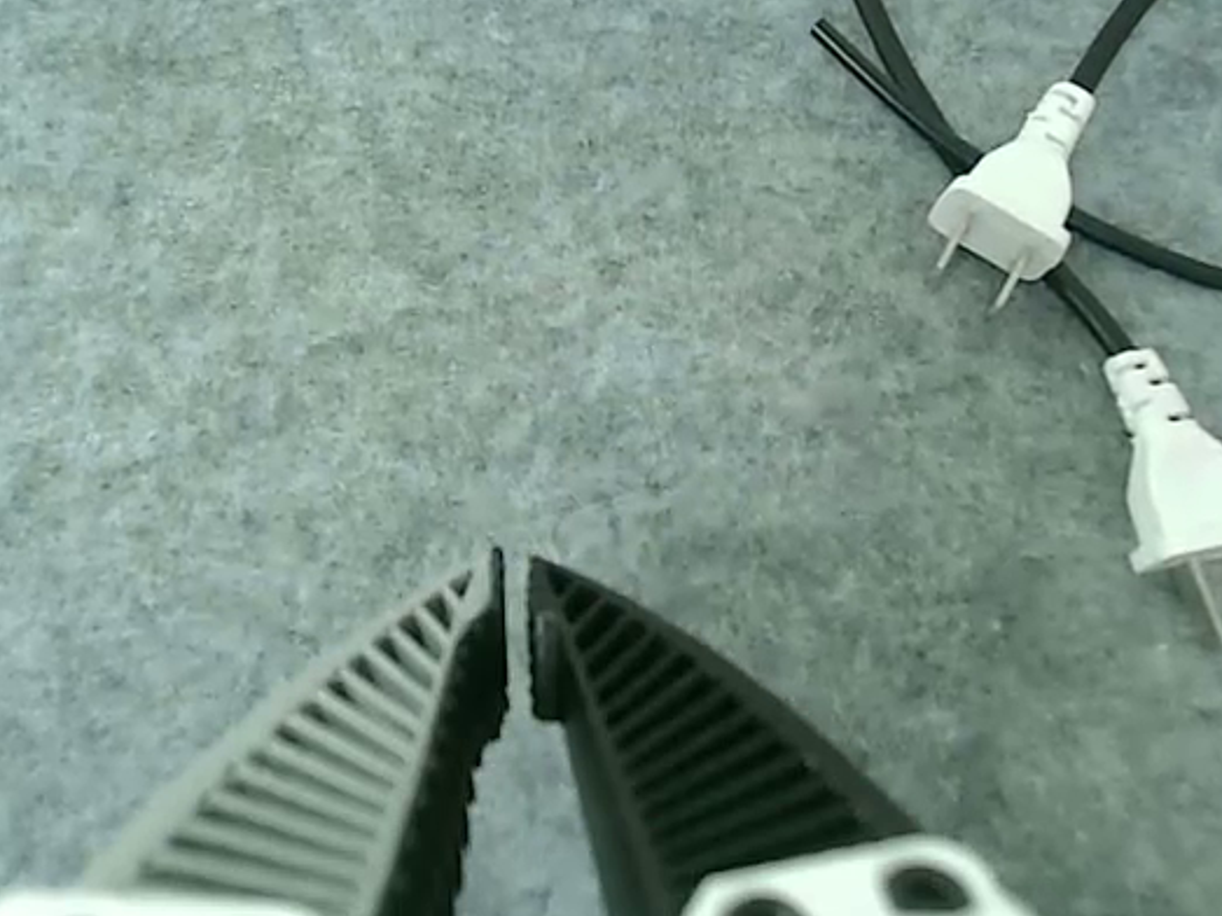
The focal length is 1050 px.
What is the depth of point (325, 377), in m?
0.20
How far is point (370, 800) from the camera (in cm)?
8.6
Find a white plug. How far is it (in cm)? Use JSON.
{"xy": [1008, 204], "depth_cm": 19.2}
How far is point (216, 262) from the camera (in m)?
0.21
